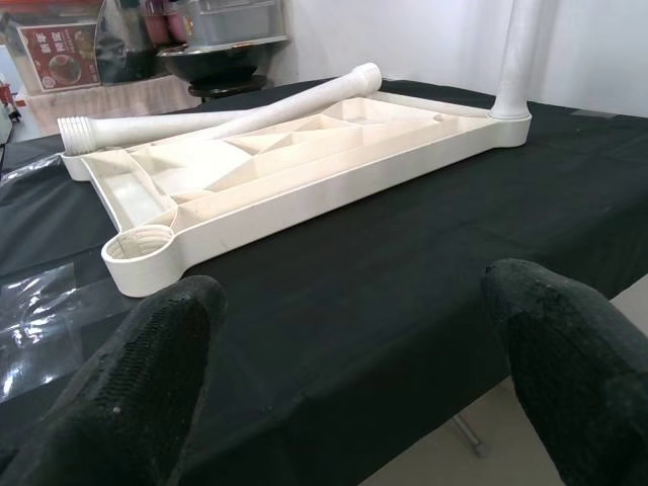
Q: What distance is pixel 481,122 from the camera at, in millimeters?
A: 506 mm.
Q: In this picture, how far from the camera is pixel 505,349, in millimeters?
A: 89 mm.
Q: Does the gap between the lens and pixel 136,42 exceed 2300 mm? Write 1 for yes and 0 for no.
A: 0
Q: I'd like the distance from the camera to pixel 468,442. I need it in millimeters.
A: 837 mm.
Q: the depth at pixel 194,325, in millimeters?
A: 82 mm.
